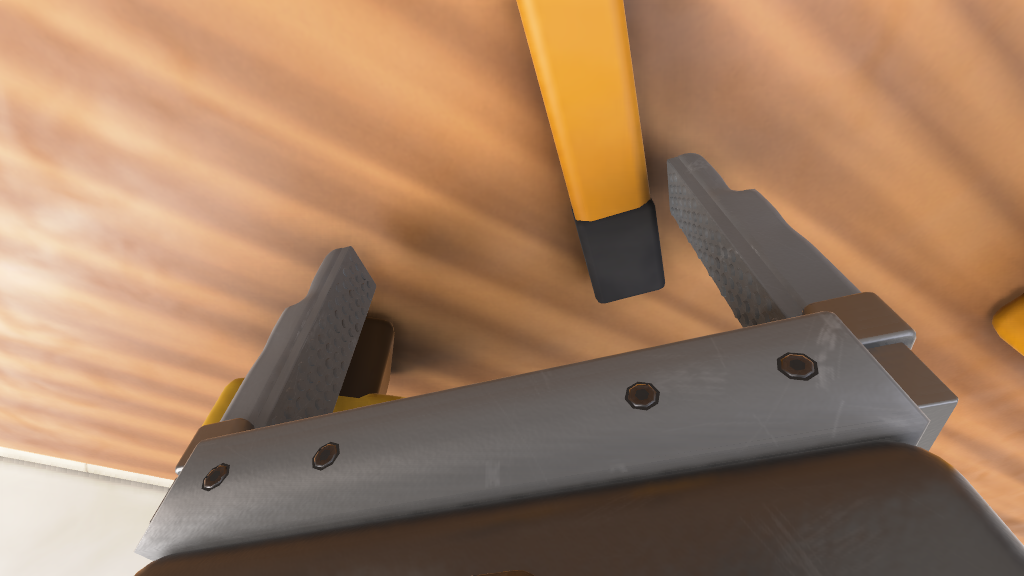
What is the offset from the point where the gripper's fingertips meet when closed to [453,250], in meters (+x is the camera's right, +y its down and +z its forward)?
(-0.022, 0.006, 0.021)

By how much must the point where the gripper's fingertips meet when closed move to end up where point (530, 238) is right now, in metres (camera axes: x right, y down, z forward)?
(0.009, 0.002, 0.018)

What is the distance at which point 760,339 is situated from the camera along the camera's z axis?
63mm

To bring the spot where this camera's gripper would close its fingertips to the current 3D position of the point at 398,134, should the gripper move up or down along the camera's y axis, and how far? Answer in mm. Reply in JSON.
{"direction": "up", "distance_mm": 30}

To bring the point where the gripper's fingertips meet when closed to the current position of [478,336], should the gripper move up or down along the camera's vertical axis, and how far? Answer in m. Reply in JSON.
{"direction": "down", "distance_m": 0.044}

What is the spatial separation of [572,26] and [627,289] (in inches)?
3.58

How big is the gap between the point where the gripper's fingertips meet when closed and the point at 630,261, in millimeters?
46

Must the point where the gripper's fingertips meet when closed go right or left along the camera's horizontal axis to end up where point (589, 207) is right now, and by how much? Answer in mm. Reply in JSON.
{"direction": "right", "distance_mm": 27}

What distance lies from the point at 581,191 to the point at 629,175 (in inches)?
0.61

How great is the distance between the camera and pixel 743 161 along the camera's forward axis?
0.502 ft

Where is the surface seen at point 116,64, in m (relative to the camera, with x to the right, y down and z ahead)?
(-0.118, -0.067, 0.129)

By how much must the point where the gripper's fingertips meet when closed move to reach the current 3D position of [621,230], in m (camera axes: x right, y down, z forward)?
(0.039, 0.002, -0.005)

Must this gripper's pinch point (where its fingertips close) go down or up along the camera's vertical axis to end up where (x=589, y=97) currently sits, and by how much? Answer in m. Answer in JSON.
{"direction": "up", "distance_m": 0.032}

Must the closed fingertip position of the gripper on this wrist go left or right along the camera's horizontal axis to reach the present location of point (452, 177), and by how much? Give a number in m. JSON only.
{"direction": "left", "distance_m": 0.020}

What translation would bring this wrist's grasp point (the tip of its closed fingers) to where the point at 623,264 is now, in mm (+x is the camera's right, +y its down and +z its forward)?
(42, 13, 4)

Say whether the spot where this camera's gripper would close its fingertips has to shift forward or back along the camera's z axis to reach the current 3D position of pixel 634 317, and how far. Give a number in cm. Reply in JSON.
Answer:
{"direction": "forward", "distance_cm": 4.7}

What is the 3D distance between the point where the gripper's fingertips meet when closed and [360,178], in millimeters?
55

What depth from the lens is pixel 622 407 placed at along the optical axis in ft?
0.200

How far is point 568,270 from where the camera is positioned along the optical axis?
18.2 centimetres

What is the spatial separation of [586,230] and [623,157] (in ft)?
0.088
